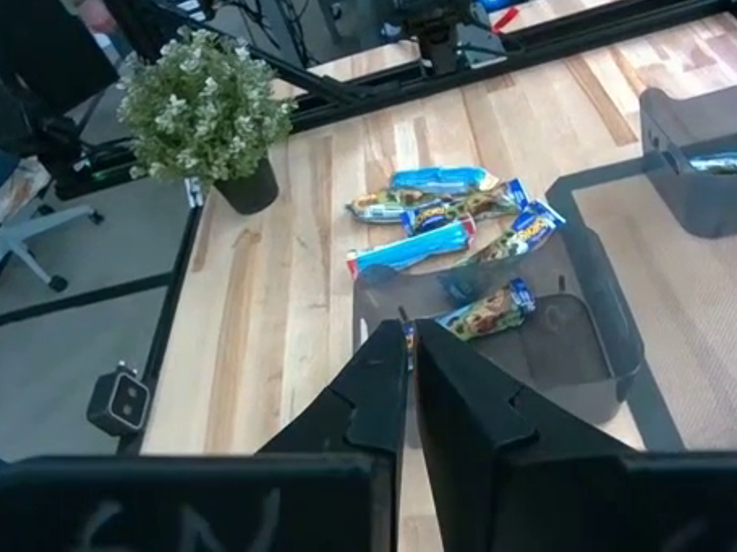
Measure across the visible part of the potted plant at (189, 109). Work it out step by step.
True size ≈ 17.3 cm
Opposite edges: (122, 85), (276, 140)
Apparent size = √((276 − 122)² + (140 − 85)²) = 164 px
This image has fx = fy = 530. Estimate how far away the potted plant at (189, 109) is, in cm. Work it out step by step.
Depth = focal length × true size / apparent size = 530 × 17.3 / 164 = 55.9 cm
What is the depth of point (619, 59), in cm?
66.7
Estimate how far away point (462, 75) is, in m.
0.719
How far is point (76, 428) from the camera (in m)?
1.595
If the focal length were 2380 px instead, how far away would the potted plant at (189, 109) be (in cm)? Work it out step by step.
Depth = focal length × true size / apparent size = 2380 × 17.3 / 164 = 251.1 cm
